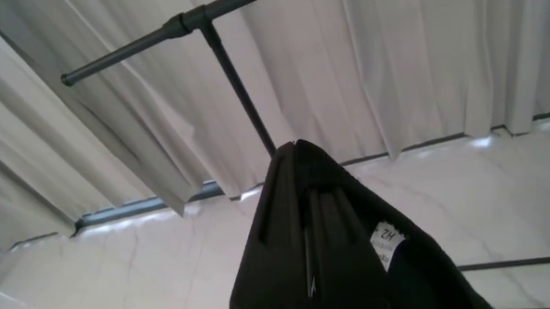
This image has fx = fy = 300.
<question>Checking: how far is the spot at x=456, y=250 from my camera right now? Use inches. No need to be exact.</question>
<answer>45</answer>
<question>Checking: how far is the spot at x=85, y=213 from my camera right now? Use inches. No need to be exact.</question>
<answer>90</answer>
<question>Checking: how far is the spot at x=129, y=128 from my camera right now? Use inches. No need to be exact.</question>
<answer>63</answer>
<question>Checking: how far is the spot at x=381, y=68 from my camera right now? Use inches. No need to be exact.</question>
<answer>53</answer>
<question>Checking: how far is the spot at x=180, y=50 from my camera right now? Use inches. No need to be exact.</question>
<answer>53</answer>
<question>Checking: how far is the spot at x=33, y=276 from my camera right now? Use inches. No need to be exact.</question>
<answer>82</answer>
